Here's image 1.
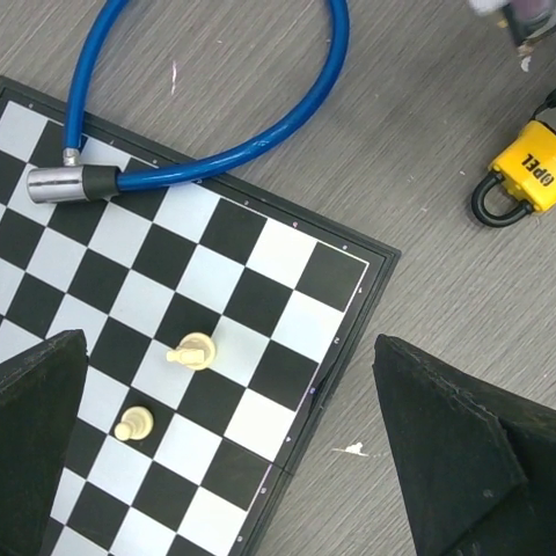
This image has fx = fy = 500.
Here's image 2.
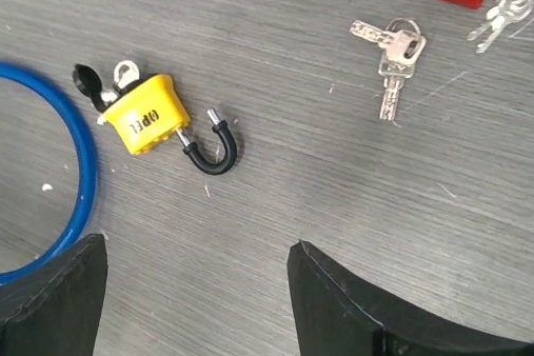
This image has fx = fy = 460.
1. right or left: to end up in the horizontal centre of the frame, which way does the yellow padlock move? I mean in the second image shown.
right
